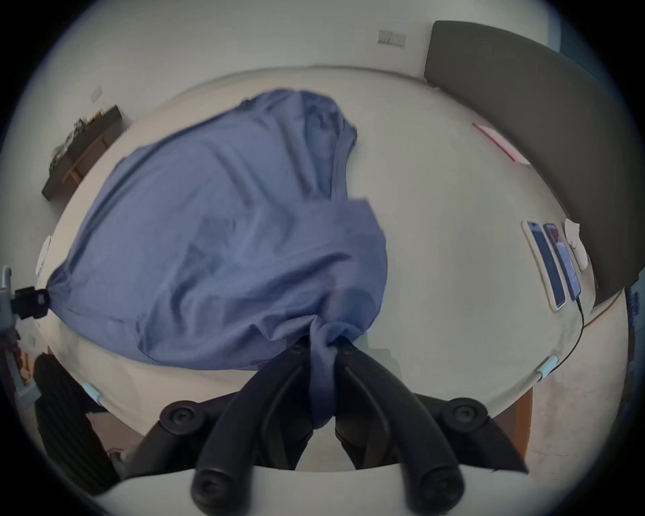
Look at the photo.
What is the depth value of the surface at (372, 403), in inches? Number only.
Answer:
2.1
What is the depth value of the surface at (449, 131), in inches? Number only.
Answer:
12.6
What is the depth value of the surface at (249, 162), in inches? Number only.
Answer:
9.1
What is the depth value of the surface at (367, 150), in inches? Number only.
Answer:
9.7
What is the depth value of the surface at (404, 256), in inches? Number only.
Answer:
7.3
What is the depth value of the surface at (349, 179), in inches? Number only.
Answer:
8.5
